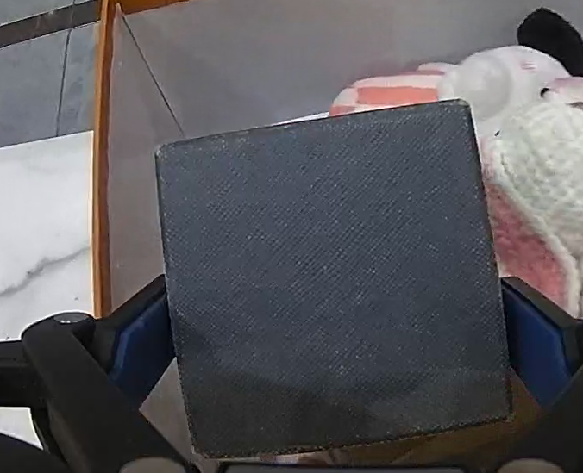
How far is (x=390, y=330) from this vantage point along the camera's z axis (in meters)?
0.12

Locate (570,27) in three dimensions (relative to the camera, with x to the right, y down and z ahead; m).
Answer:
(0.125, -0.091, 0.258)

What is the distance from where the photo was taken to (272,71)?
0.26 metres

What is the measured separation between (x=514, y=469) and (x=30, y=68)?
104.3cm

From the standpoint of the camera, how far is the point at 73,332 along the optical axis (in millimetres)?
102

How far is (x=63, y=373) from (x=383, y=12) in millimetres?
199

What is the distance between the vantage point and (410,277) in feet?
0.40

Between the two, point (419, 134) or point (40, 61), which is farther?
point (40, 61)

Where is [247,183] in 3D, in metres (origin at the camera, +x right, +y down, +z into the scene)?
(-0.009, -0.010, 0.126)

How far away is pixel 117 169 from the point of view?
0.728 feet

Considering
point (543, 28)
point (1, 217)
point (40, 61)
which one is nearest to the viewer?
point (543, 28)

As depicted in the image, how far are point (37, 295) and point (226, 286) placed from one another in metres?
0.21

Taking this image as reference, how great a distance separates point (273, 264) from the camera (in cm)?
12.5

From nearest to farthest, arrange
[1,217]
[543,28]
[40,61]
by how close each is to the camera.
[543,28], [1,217], [40,61]

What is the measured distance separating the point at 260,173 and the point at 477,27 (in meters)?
0.17

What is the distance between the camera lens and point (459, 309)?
0.12 meters

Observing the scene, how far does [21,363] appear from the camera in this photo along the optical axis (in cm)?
9.3

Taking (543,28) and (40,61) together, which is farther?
(40,61)

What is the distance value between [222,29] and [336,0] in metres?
0.05

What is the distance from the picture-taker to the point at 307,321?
0.408 feet

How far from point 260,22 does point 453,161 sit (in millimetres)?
140

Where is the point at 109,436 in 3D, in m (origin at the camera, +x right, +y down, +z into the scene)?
(-0.022, 0.024, 0.073)
